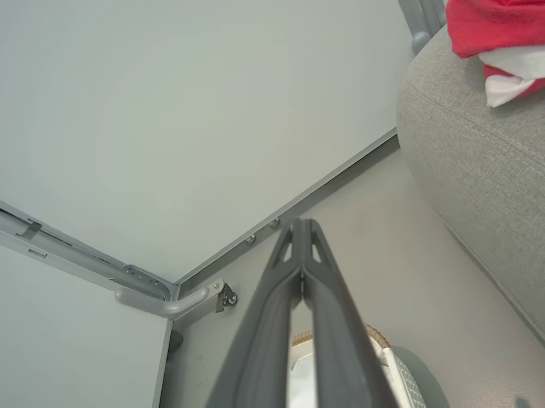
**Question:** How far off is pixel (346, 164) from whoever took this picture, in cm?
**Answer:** ~70.6 cm

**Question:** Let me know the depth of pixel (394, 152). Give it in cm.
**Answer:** ~71.7 cm

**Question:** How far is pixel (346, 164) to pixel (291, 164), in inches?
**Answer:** ~5.6 in

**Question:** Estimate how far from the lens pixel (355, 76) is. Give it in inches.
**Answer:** ~22.6 in

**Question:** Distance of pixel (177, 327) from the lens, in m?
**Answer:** ~0.911 m

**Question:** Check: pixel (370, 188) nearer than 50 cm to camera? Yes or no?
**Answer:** No

